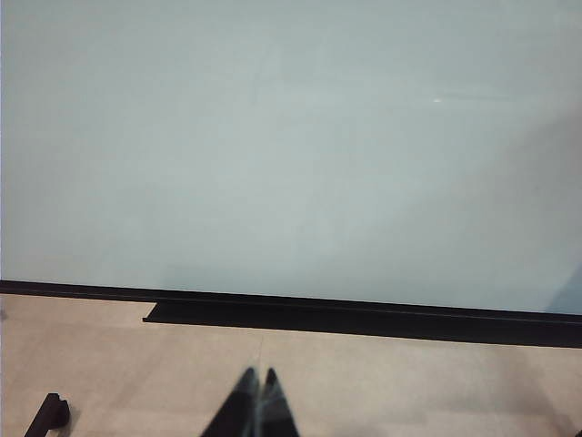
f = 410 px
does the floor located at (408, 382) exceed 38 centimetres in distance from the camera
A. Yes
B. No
A.

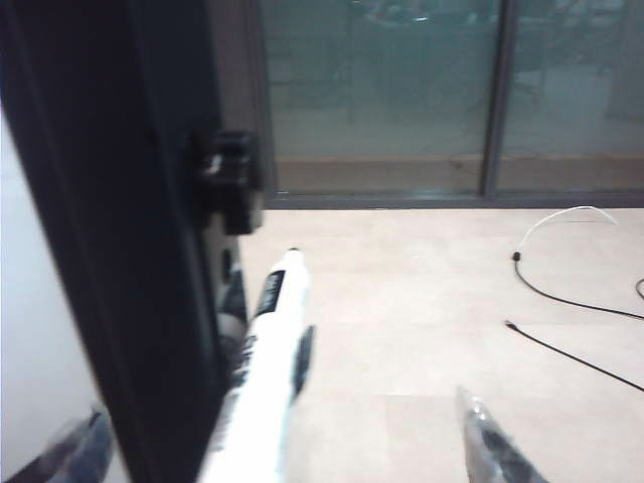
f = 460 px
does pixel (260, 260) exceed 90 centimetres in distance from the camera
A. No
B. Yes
B.

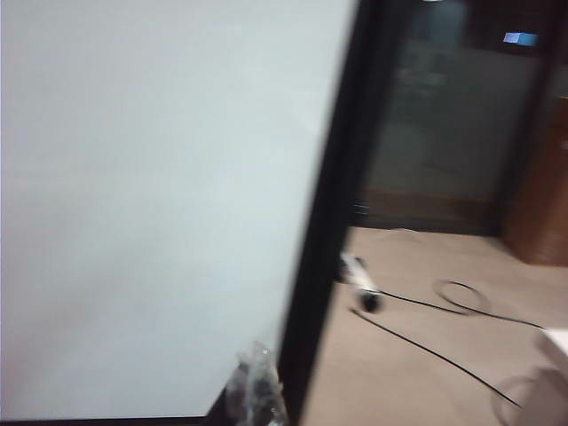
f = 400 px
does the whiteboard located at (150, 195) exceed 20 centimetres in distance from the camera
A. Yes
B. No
A.

